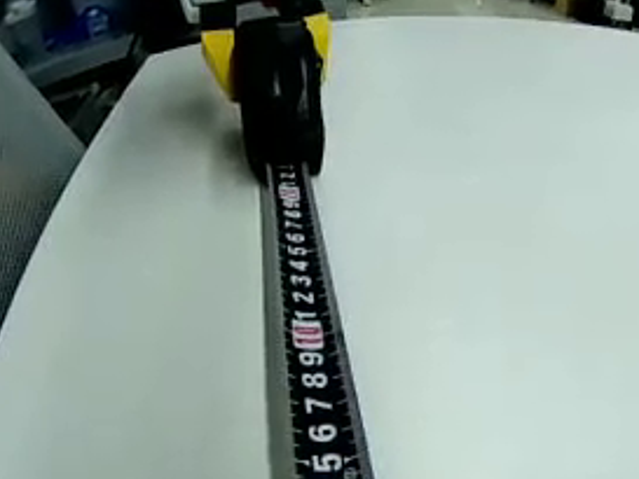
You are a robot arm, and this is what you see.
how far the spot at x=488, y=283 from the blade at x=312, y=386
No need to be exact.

Around 9 centimeters.

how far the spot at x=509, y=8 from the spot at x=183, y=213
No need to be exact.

Around 424 centimeters.

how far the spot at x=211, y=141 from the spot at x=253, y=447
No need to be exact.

Around 24 centimeters.

